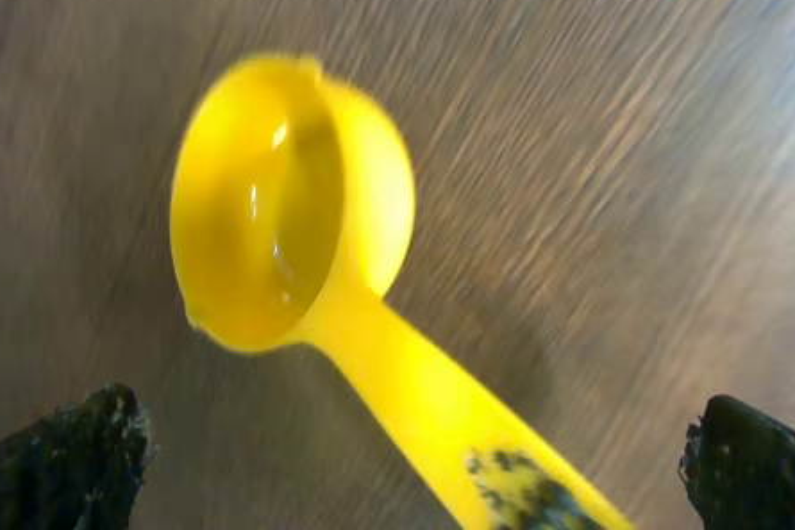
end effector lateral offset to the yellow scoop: 3.7 centimetres to the left
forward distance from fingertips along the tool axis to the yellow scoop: 7.5 centimetres
